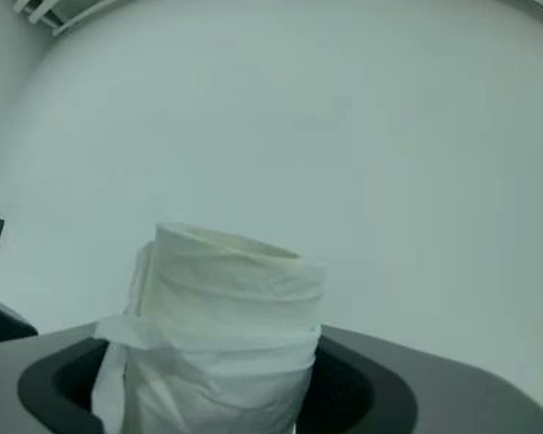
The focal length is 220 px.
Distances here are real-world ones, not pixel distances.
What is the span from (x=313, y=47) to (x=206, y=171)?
1.328 feet

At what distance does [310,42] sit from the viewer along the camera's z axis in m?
0.473

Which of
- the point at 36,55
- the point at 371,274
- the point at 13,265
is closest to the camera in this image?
the point at 371,274

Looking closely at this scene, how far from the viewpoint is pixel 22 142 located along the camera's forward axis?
2.037 feet

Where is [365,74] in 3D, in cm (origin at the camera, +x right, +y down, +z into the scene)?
(21.3, -29.8, 42.4)

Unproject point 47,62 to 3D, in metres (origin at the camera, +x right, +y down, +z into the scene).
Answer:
(-1.658, -1.279, 0.922)

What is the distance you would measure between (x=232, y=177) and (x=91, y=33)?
1538mm

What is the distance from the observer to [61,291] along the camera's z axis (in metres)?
0.357

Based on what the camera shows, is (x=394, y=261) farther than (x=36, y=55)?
No

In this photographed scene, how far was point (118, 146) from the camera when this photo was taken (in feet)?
1.509

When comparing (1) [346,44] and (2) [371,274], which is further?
(1) [346,44]

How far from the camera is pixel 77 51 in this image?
2.592 feet

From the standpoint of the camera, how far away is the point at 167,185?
401 millimetres

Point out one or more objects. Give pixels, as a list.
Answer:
- white toilet paper roll (213, 376)

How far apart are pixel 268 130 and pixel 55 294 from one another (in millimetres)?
639

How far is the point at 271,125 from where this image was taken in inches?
16.17

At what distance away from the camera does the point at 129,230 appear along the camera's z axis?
382mm

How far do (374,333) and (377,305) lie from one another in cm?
3.9
